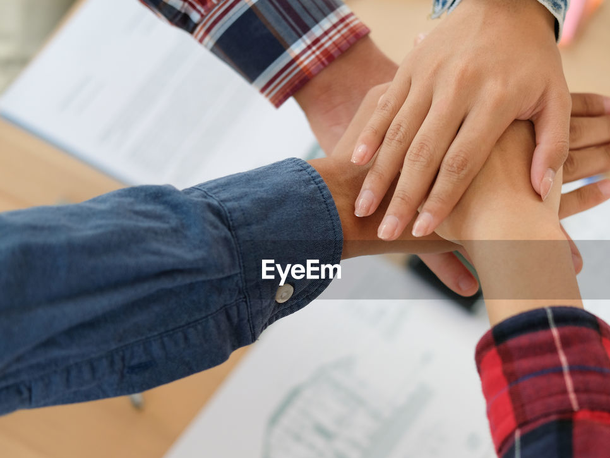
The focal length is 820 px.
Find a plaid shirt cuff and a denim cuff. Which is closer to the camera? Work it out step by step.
Plaid shirt cuff: at (552, 371), depth ≈ 50.8 cm
Denim cuff: at (279, 235), depth ≈ 57.3 cm
Comparison: 50.8 < 57.3
Closer to the camera: plaid shirt cuff
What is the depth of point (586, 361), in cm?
50.9
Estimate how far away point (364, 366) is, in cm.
76.1
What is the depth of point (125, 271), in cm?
50.5
